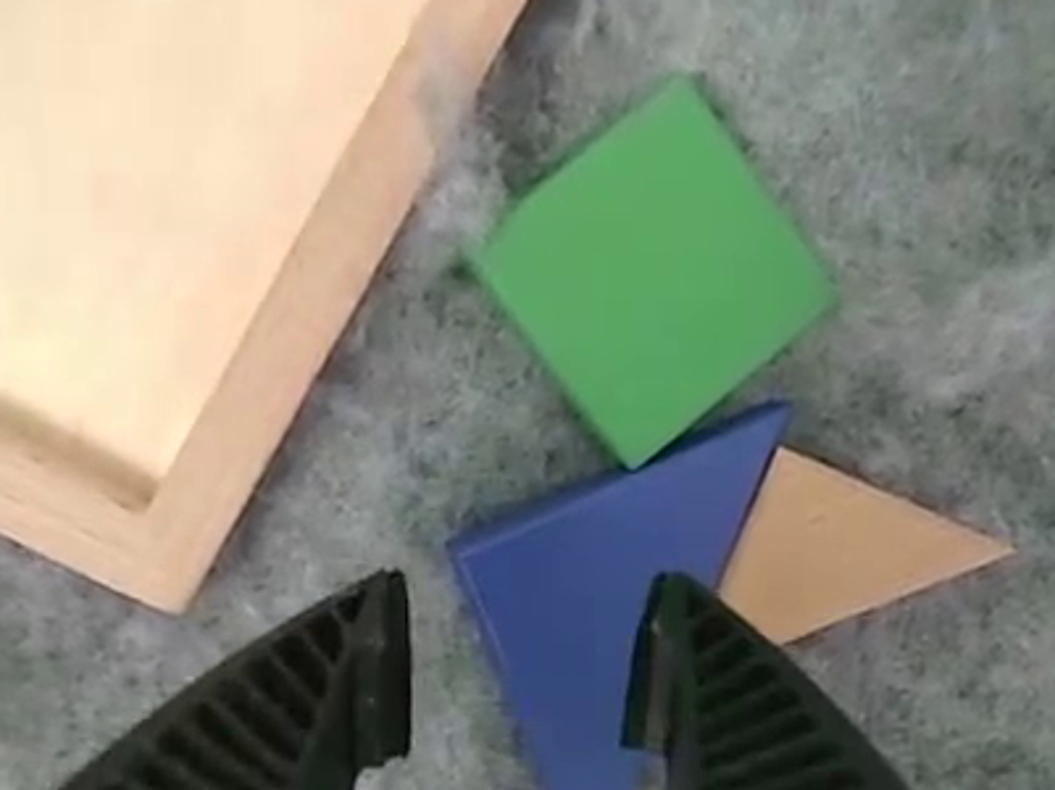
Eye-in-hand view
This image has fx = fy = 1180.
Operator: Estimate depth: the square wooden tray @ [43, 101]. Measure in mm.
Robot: 147 millimeters
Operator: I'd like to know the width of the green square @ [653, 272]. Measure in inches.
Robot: 1.4 inches
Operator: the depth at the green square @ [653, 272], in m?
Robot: 0.151 meters
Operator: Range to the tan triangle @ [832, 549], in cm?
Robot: 15.6 centimeters
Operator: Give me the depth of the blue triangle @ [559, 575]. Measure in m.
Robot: 0.153 meters
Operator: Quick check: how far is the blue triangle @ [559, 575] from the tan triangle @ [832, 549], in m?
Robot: 0.037 meters
